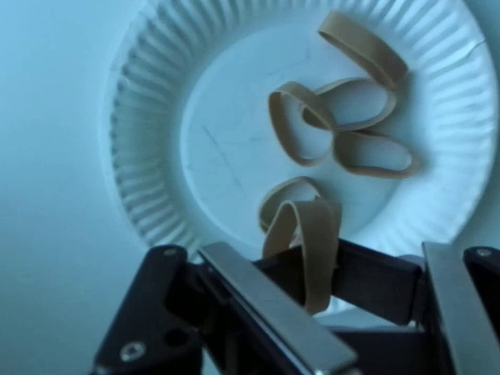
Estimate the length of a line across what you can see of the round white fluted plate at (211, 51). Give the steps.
True span ~ 22.9 cm
Edge pixels: (105, 129), (497, 129)
Span in pixels = 497 - 105 = 392 px
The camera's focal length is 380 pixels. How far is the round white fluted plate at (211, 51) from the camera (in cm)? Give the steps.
Depth = focal length * true span / span in pixels = 380 * 22.9 / 392 = 22.2 cm
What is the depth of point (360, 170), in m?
0.238
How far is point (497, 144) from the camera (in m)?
0.239
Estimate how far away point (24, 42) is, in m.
0.223
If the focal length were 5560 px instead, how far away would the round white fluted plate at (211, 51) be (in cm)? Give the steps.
Depth = focal length * true span / span in pixels = 5560 * 22.9 / 392 = 324.8 cm
